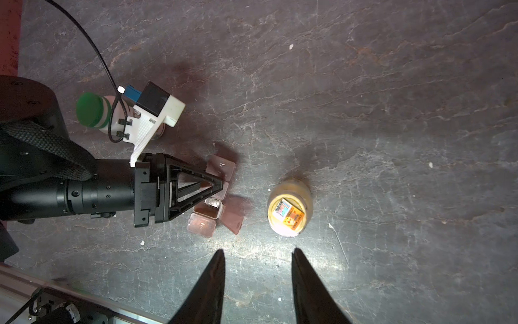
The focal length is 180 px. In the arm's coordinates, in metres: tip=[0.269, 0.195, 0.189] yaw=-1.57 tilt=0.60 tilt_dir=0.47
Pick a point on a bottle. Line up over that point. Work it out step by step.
Bottle: at (290, 201)
Where the gripper would land: (279, 219)
Error right in the picture ≈ 0.010 m
Error up in the picture ≈ 0.016 m
Picture right, in the arm's axes = (cos(yaw), sin(yaw)) = (cos(-1.57), sin(-1.57)) = (0.001, -1.000)
Picture up, in the arm's axes = (-sin(yaw), cos(yaw)) = (1.000, 0.001)
Move = error right × picture right + error up × picture up = 0.010 × (0.001, -1.000) + 0.016 × (1.000, 0.001) = (0.016, -0.010) m
Goal = tip + move = (0.269, 0.195) + (0.016, -0.010) = (0.285, 0.185) m
Length of the move = √(0.016² + (-0.010)²) = 0.019 m
Lined up to begin with (within 0.02 m)? 0.019 < 0.02, so yes
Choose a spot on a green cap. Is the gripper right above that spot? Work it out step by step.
Green cap: at (89, 106)
Where the gripper would land: (279, 219)
Error right in the picture ≈ -0.234 m
Error up in the picture ≈ 0.118 m
Picture right, in the arm's axes = (cos(yaw), sin(yaw)) = (cos(-1.57), sin(-1.57)) = (0.001, -1.000)
Picture up, in the arm's axes = (-sin(yaw), cos(yaw)) = (1.000, 0.001)
Move = error right × picture right + error up × picture up = -0.234 × (0.001, -1.000) + 0.118 × (1.000, 0.001) = (0.118, 0.234) m
Goal = tip + move = (0.269, 0.195) + (0.118, 0.234) = (0.387, 0.429) m
Length of the move = √(0.118² + 0.234²) = 0.262 m
Lined up (within 0.02 m)? 0.262 ≥ 0.02, so no
